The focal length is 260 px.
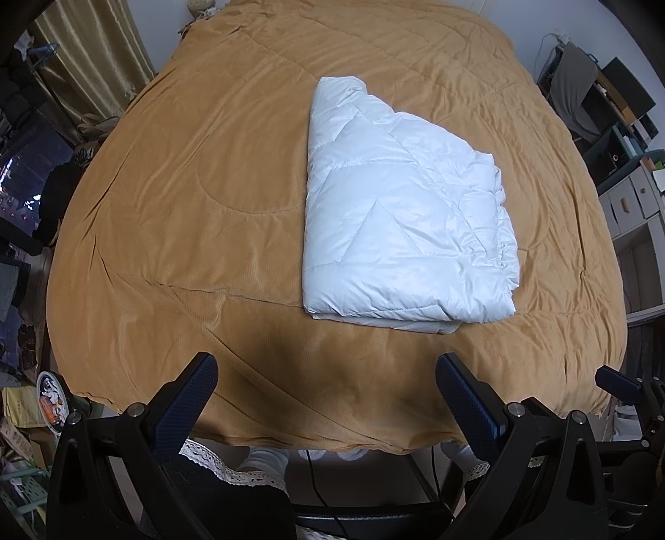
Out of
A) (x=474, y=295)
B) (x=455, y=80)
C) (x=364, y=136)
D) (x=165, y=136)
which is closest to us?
(x=474, y=295)

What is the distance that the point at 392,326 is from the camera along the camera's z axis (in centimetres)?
34.5

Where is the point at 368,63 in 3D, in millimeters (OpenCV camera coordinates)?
(107, -584, 562)

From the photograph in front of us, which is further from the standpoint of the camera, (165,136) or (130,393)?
(165,136)

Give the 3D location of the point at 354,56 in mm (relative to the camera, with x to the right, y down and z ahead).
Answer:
(70, -619, 568)

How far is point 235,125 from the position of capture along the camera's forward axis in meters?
0.446

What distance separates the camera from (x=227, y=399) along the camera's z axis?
0.297 metres

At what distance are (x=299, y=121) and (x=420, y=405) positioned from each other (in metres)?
0.534

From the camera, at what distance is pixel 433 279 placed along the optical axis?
0.908 ft

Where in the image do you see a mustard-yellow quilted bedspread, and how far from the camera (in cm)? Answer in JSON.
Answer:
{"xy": [171, 214], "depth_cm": 37.8}

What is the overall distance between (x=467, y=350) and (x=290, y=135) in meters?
0.474

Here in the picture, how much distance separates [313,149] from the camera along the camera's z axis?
36.4 centimetres

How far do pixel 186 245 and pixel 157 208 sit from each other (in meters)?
0.110

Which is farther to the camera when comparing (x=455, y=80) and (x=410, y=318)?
(x=455, y=80)

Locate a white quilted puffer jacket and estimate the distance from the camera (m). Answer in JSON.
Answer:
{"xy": [399, 214], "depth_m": 0.293}

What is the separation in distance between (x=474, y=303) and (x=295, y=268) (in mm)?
241

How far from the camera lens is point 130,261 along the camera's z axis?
34.6cm

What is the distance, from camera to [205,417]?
0.287 m

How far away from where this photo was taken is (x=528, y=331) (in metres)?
0.353

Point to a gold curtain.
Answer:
[91, 58]
